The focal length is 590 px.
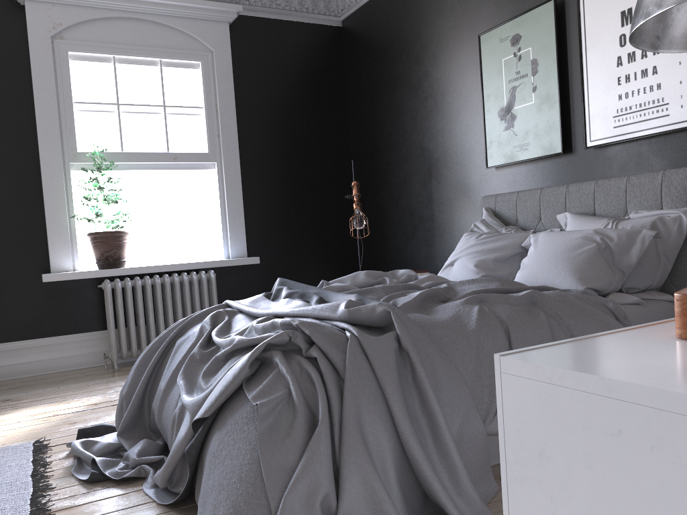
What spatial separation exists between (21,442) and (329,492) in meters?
2.40

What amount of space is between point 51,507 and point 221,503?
105 cm

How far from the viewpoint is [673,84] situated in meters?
3.43

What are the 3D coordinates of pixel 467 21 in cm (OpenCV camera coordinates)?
(103, -208, 497)

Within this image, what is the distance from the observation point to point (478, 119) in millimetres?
4957

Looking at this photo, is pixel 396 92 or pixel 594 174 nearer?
pixel 594 174

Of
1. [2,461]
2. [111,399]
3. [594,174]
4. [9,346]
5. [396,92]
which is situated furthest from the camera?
[396,92]

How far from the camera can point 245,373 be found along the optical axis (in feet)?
7.22

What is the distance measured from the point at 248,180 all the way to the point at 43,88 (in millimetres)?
2063

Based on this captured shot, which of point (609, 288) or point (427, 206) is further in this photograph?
point (427, 206)

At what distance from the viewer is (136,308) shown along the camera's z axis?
5.62m

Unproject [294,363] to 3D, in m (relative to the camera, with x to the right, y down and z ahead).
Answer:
(-0.18, 0.35, 2.20)

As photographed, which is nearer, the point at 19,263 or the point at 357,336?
the point at 357,336

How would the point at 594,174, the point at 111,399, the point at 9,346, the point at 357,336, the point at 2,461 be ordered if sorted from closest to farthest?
the point at 357,336 → the point at 2,461 → the point at 594,174 → the point at 111,399 → the point at 9,346

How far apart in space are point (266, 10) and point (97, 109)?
2.11 metres

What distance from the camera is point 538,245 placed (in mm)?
3594

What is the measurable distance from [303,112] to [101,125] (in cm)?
214

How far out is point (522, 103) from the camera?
14.6 ft

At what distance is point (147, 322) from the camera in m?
5.66

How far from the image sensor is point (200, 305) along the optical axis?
5907 millimetres

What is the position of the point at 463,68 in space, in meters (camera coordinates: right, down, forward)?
(1.02, -1.71, 5.07)

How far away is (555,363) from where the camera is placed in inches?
25.4

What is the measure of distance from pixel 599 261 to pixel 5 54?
5171 millimetres
